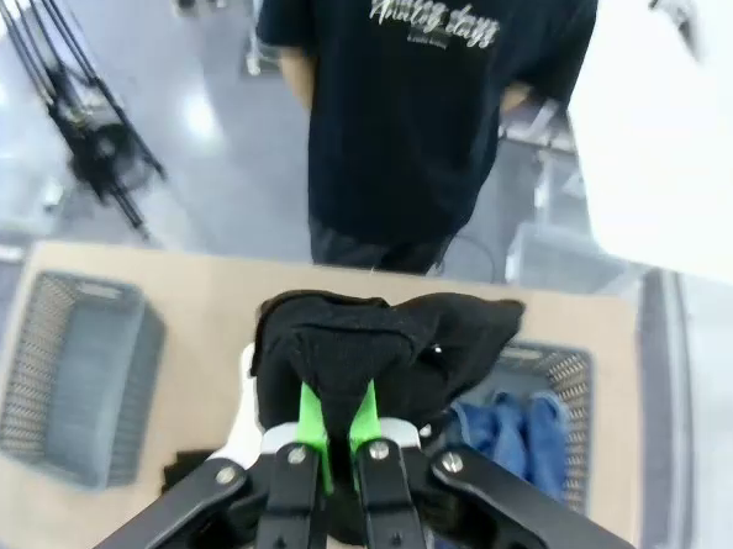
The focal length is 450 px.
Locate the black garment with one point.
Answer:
(386,336)

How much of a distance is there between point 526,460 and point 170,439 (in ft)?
1.752

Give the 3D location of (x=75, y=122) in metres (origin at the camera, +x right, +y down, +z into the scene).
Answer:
(-0.897, -0.477, 1.133)

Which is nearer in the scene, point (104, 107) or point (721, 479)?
point (721, 479)

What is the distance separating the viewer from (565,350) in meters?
0.592

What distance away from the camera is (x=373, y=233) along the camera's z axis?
86.4 centimetres

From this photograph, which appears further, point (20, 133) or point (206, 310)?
point (20, 133)

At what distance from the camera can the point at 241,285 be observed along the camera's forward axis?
735 mm

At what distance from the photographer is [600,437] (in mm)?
665

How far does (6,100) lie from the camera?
1967 mm

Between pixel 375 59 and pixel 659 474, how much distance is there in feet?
6.124

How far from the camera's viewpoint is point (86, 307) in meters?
0.691

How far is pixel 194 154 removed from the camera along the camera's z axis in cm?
188.1

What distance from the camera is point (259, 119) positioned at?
6.518 ft

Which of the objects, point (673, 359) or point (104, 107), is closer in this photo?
point (673, 359)

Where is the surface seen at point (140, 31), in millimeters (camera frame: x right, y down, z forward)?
(-1392, -1516, 2249)

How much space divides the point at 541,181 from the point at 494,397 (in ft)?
4.641

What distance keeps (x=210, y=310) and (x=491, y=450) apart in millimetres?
487
